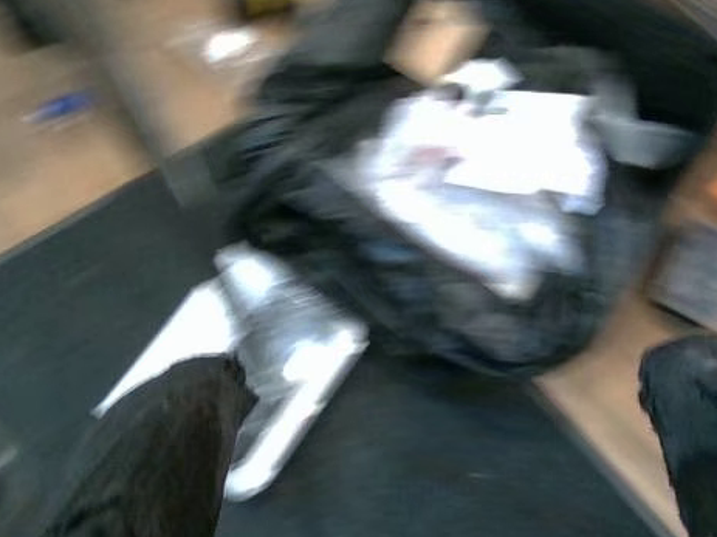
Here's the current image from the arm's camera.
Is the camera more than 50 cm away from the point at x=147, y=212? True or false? true
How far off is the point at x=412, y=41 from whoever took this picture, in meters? About 0.803 m.
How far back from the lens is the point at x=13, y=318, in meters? 0.883 m, roughly.
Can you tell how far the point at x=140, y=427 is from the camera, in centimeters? The point at x=140, y=427 sits about 7.6 cm away.
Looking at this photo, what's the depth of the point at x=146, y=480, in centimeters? About 7.3 cm from the camera.
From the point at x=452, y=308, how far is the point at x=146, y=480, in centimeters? Roughly 64.1 cm in a straight line.
